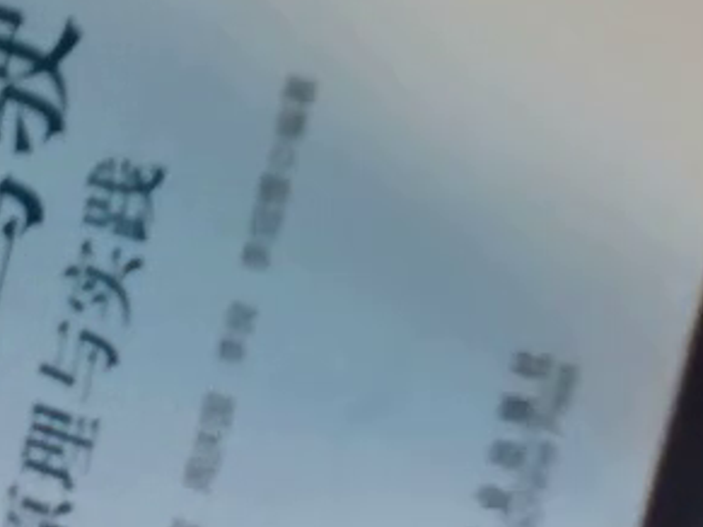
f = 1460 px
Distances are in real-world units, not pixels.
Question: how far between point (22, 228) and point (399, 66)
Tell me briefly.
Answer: Roughly 44 millimeters.

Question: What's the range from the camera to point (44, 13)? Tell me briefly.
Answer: About 155 millimeters.

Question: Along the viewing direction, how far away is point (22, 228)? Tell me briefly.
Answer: Close to 155 millimeters.

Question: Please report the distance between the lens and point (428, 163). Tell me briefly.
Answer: Approximately 150 millimeters.

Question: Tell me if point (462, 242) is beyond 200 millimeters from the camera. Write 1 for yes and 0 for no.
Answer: 0

